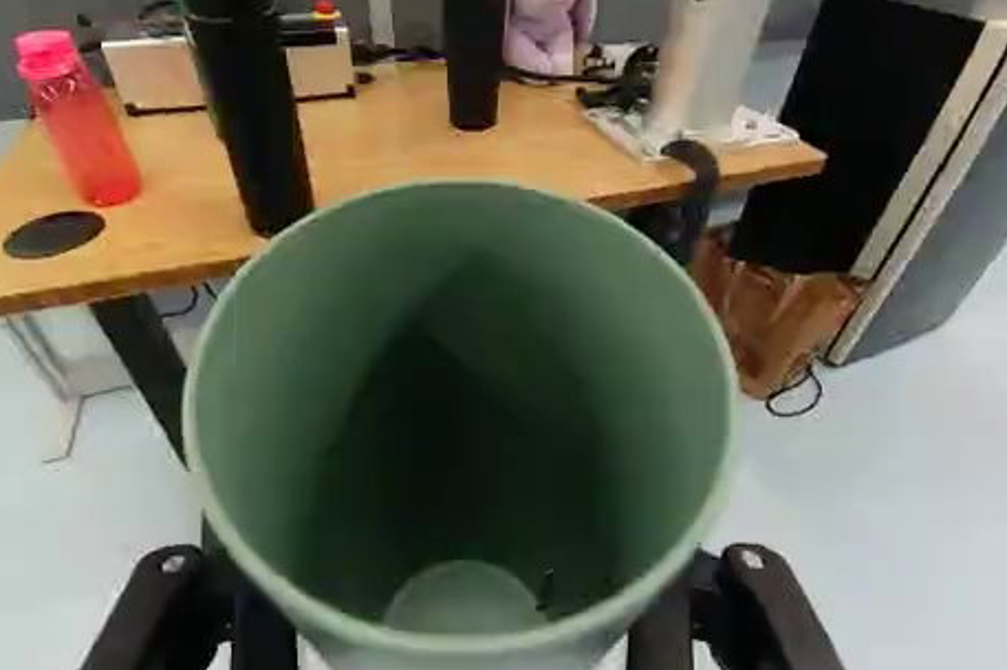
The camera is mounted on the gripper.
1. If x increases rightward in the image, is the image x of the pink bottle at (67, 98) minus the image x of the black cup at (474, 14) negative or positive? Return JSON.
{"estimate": "negative"}
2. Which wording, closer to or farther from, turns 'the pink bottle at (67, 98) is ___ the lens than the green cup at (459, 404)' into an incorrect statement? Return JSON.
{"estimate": "closer to"}
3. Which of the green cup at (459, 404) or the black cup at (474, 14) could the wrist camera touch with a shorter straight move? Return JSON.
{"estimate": "the green cup"}
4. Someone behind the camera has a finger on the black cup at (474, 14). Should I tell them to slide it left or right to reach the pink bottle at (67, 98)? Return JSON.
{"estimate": "left"}
